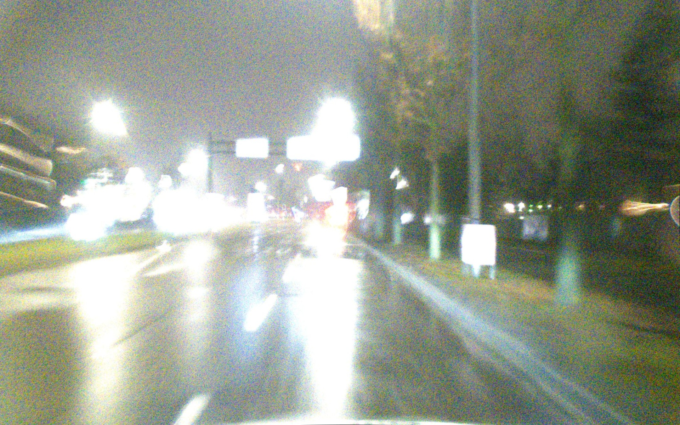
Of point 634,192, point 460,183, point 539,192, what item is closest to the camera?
point 634,192

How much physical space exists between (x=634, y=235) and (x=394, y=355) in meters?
26.3

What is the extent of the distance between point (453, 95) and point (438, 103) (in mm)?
777

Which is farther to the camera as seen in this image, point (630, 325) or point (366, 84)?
point (366, 84)

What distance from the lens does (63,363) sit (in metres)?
5.86

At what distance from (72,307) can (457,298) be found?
20.5ft

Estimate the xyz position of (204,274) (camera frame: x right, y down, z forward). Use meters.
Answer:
(-3.50, 1.54, 14.17)

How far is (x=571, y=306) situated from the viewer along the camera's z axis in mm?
8244

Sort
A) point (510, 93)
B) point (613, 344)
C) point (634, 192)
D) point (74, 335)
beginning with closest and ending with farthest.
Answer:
1. point (613, 344)
2. point (74, 335)
3. point (510, 93)
4. point (634, 192)

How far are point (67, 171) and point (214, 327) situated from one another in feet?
151

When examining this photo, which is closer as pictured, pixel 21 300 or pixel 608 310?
pixel 608 310

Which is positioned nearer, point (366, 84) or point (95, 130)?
point (366, 84)

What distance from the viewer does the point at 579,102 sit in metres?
8.38

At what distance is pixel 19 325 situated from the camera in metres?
7.63

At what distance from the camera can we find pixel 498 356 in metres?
6.59

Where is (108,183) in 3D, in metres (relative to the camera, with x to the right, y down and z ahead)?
(-24.22, -2.46, 58.33)

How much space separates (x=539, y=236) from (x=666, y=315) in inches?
1221

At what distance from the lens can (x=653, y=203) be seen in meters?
28.3

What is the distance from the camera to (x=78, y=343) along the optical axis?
6794 millimetres

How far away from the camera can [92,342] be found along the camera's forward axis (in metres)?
6.70

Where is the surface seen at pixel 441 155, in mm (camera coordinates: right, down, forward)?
(3055, -1631, 18229)

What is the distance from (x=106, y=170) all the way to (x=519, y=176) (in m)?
40.1

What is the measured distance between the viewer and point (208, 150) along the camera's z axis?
41951 millimetres
